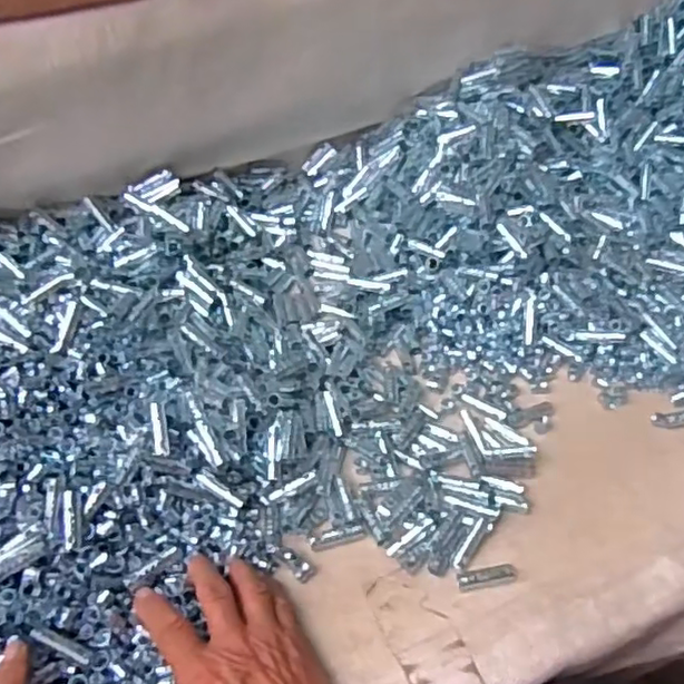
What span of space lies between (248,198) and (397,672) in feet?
1.589

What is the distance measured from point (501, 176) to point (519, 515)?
337 mm

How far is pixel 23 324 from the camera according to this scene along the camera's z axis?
57.0cm

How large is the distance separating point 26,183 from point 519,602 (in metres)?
0.536

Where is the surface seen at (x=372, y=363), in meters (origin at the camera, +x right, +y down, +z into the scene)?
(0.028, 0.022, 0.592)

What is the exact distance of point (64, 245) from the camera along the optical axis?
0.654 m

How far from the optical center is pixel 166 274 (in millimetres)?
624

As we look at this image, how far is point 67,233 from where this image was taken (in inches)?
26.07

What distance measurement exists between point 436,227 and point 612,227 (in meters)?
0.178

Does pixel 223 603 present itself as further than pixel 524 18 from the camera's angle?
No

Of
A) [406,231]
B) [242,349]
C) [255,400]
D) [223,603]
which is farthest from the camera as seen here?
[406,231]

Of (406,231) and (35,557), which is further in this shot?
(406,231)

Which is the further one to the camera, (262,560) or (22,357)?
(22,357)

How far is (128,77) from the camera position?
605mm

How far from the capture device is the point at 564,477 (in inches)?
20.65

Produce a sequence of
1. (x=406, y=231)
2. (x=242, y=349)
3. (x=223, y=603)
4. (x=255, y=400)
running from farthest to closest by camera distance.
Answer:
(x=406, y=231) > (x=242, y=349) > (x=255, y=400) > (x=223, y=603)

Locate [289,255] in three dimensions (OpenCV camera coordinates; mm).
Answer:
(-50, -81, 698)

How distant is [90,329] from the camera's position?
57.1 centimetres

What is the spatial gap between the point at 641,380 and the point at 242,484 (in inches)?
13.06

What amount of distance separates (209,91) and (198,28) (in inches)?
2.27

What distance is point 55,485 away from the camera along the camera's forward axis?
0.468 m

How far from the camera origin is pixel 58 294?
0.584 m

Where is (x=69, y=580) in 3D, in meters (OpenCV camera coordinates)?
(-0.172, 0.154, 0.445)
